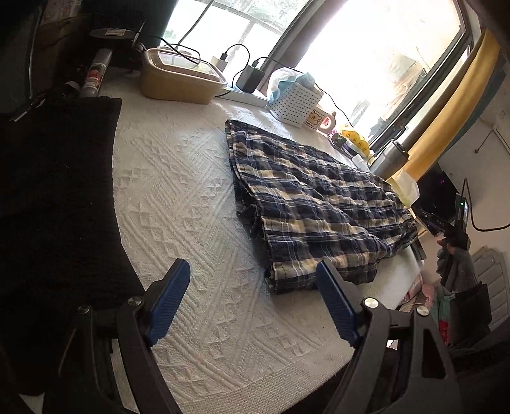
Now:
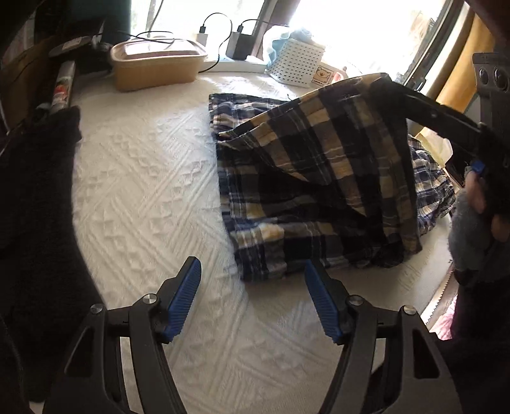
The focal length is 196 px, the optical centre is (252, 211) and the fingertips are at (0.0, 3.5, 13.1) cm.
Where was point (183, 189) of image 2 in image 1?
[208, 199]
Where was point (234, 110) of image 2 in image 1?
[248, 140]
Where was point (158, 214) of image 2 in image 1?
[190, 216]
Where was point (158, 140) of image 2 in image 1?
[185, 153]
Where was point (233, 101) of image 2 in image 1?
[246, 131]
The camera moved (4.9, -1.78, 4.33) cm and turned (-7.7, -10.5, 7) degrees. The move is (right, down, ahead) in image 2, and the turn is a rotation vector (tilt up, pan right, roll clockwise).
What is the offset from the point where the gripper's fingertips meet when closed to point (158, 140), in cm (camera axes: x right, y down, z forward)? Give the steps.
In image 1: (185, 153)
Lens distortion: too large to triangulate
Depth by eye ≈ 18.5 cm
Right of the camera ≈ -10.1 cm
Down from the camera ≈ -7.7 cm
Offset = (right, down, depth) − fingertips = (-10.1, -7.7, 18.5) − (0.0, 3.5, 13.1) = (-10.1, -11.2, 5.4) cm
If I closed now, would that point be between the fingertips? no
